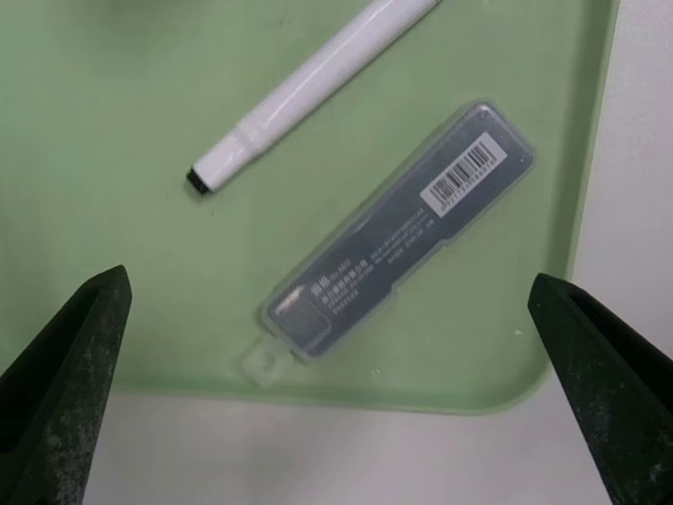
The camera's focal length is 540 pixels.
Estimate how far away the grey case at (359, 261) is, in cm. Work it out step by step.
Real size ≈ 12.7 cm
Edges: (277, 337), (511, 123)
Apparent size = √((511 − 277)² + (337 − 123)²) = 317 px
Distance = focal length × real size ÷ apparent size = 540 × 12.7 ÷ 317 = 21.6 cm
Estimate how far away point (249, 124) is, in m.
0.213
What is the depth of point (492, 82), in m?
0.214
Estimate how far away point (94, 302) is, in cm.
10.6
